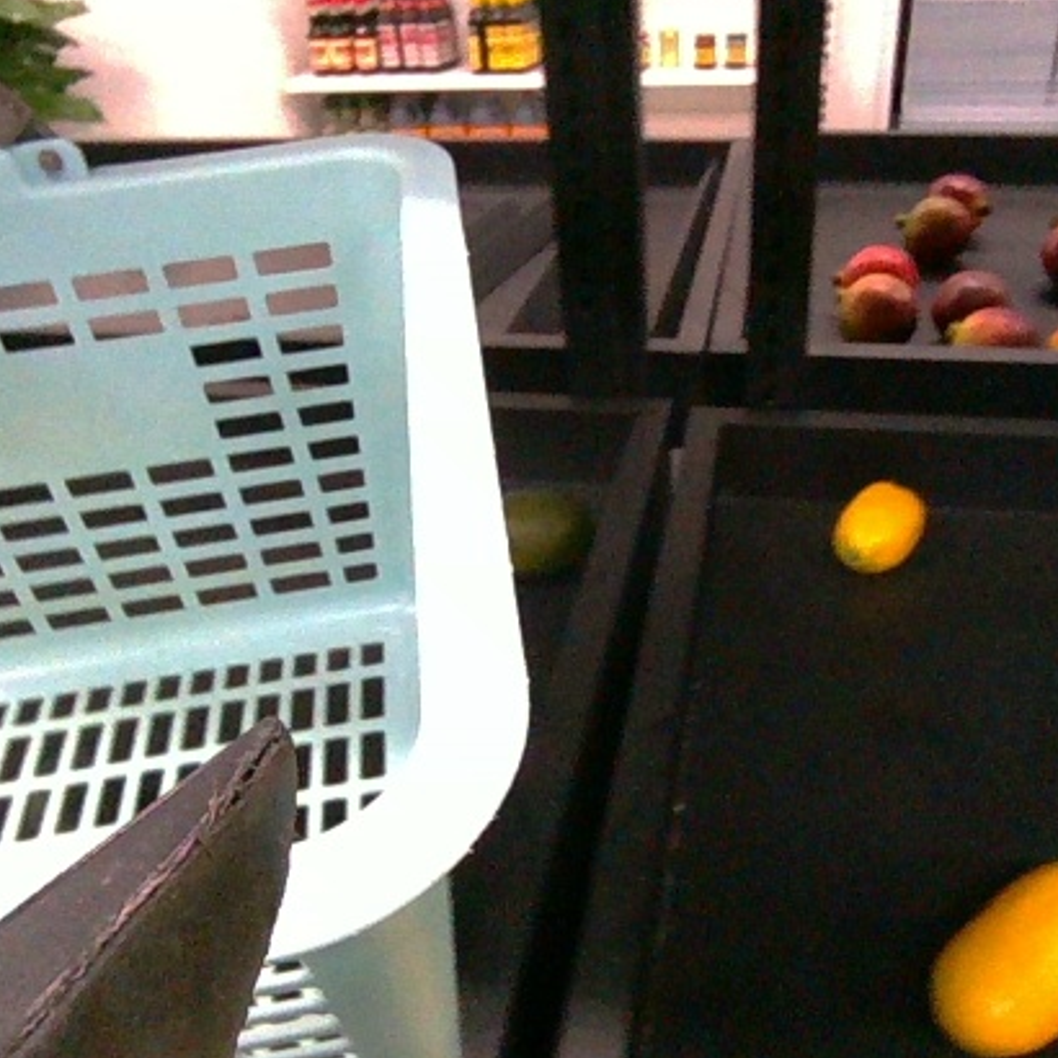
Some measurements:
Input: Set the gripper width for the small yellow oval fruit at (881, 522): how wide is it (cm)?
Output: The small yellow oval fruit at (881, 522): about 5.5cm.
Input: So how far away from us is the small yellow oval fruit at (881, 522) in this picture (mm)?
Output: That's 728mm.
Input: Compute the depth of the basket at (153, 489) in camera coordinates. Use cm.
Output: Depth: 39.5cm.
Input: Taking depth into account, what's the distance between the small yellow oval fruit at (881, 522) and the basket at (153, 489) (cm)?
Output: Looks like 49.1cm.
